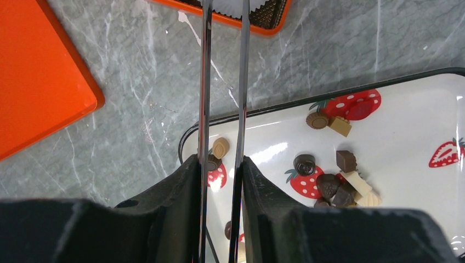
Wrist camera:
Distance, please: fingertips to the strawberry-print tray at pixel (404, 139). (Unit: cm)
Right now, the strawberry-print tray is 25.3 centimeters from the gripper tips.
Fingertips to the orange box at pixel (50, 92), what's the distance? (Unit: cm)
The orange box at pixel (50, 92) sits 30.5 centimeters from the gripper's fingertips.
Before grasping the chocolate at pixel (304, 161), should you move the gripper right?
Yes.
Project the fingertip-to-chocolate at pixel (304, 161) vector onto the approach axis: how long is it? (Unit: cm)
Projected onto the approach axis, the distance from the fingertips to the chocolate at pixel (304, 161) comes to 8.0 centimeters.
